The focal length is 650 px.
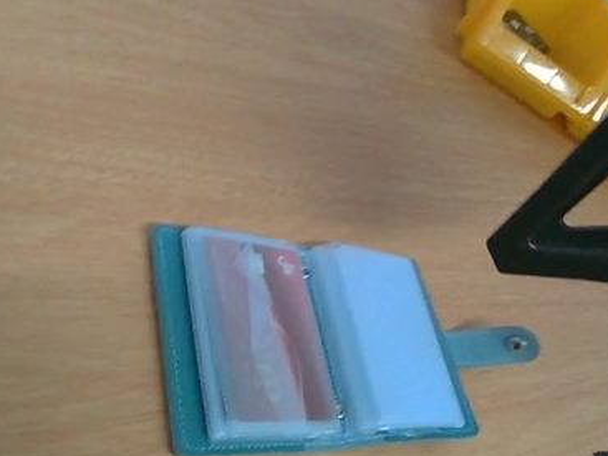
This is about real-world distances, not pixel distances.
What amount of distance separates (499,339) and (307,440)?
138 millimetres

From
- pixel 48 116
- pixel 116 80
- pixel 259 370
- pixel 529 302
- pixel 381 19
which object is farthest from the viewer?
pixel 381 19

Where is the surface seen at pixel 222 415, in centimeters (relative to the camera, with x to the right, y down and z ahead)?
(-3.1, 7.2, 24.5)

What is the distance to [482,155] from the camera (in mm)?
492

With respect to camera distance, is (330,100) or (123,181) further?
(330,100)

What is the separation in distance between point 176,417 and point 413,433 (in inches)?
4.43

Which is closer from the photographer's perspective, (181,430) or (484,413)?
(181,430)

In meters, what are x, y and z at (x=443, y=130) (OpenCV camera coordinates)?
(0.100, -0.070, 0.480)

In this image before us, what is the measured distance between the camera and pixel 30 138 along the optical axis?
11.19 inches

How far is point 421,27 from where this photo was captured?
555 mm

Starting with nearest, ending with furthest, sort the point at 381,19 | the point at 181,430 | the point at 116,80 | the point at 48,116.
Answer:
1. the point at 181,430
2. the point at 48,116
3. the point at 116,80
4. the point at 381,19

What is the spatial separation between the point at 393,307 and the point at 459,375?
58 mm

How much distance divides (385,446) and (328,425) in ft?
0.131

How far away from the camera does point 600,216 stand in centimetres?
53.8

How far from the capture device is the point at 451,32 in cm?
58.1

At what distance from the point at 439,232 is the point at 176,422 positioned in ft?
0.742

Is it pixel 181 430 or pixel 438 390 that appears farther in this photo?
pixel 438 390

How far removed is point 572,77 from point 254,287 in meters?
0.385

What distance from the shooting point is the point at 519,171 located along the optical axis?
509mm

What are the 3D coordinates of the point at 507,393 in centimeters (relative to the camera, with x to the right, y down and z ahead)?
(11.3, 9.2, 36.1)

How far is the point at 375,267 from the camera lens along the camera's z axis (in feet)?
1.109

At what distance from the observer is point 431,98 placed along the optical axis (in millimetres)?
498

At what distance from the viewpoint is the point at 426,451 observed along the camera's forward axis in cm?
30.7
